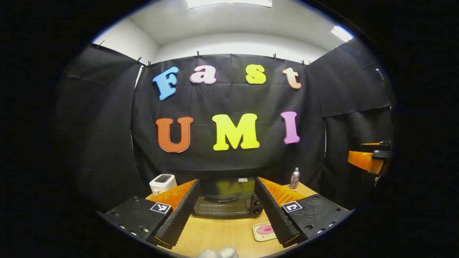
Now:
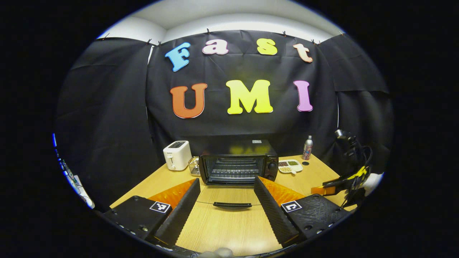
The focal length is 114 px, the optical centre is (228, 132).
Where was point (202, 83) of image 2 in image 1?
[188, 117]
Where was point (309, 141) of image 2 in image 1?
[296, 172]
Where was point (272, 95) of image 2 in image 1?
[259, 129]
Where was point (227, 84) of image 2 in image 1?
[213, 118]
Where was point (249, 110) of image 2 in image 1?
[235, 146]
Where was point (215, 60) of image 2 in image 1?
[202, 90]
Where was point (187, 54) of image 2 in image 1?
[174, 81]
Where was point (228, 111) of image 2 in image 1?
[214, 148]
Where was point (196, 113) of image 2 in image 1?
[181, 148]
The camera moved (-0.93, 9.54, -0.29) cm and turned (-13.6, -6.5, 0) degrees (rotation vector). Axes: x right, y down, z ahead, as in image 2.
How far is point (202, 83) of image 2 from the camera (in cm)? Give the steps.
In image 1: (188, 117)
Lens distortion: too large to triangulate
Estimated depth: about 75.9 cm
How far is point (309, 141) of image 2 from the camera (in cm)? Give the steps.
In image 1: (296, 172)
Lens distortion: too large to triangulate
Estimated depth: about 58.3 cm
